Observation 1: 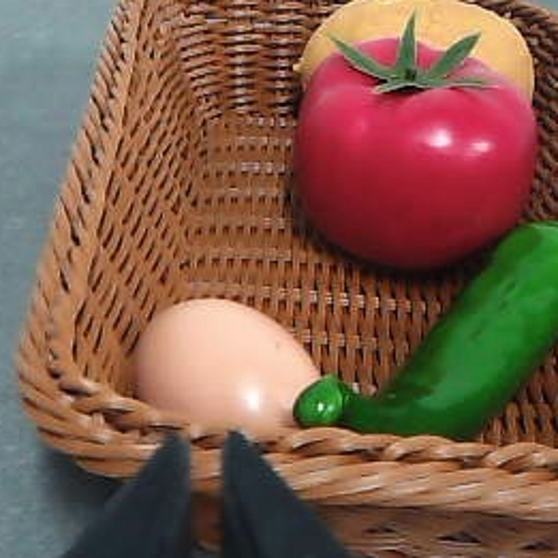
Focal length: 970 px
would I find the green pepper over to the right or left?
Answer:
right
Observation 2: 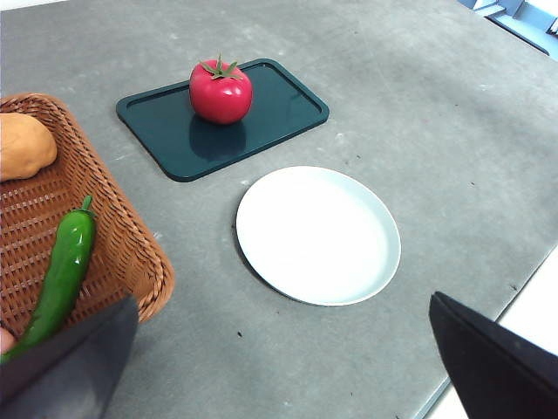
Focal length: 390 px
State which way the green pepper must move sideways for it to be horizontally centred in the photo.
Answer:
right
